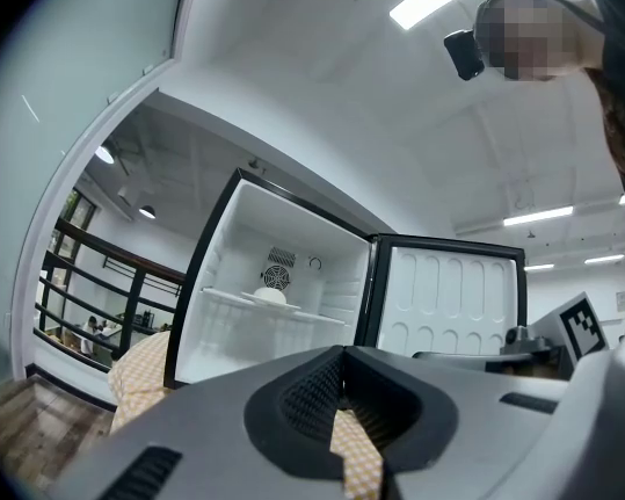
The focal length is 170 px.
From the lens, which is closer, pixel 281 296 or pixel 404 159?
pixel 281 296

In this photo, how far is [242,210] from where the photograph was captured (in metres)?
0.462

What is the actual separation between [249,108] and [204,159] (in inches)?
64.66

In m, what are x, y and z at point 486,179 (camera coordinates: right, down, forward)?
(2.707, -1.209, 1.908)

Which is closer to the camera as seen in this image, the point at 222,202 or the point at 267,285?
the point at 222,202

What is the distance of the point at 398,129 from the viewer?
1925 millimetres

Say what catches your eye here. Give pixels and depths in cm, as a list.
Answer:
- plate [268,297]: 39.8 cm

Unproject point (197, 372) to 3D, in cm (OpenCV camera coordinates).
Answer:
(-25.2, 25.2, 29.4)

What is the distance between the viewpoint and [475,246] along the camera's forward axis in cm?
33.3

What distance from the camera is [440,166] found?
214.8 cm

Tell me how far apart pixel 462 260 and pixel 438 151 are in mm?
2585

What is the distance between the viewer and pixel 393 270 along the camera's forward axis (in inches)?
16.06

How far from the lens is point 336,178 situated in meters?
1.661

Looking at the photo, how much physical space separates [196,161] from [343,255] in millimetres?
3091

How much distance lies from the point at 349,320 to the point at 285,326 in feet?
0.740

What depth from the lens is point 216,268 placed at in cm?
42.5

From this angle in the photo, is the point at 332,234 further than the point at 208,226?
Yes

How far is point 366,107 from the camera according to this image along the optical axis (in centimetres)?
180.1
